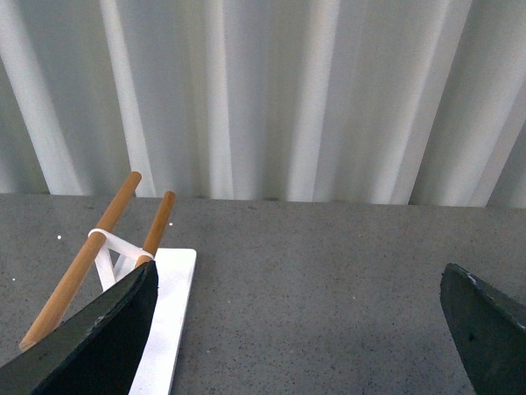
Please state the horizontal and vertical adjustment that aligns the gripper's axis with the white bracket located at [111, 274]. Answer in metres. left: 0.167 / down: 0.177
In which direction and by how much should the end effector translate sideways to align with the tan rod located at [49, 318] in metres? left: 0.163
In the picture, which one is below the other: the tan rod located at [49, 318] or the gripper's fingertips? the tan rod located at [49, 318]
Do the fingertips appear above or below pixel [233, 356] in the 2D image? above
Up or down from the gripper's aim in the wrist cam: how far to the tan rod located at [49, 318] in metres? down: 0.128
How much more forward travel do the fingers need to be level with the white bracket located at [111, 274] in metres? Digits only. 0.200
